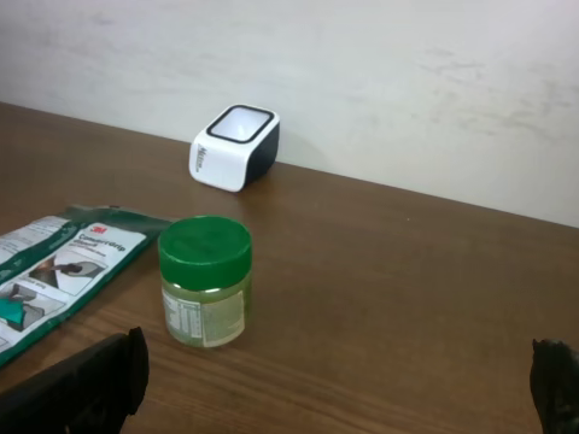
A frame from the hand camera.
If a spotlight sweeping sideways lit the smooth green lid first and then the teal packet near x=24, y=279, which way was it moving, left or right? left
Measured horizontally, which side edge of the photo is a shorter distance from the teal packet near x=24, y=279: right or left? left
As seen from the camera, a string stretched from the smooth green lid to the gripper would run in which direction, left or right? right
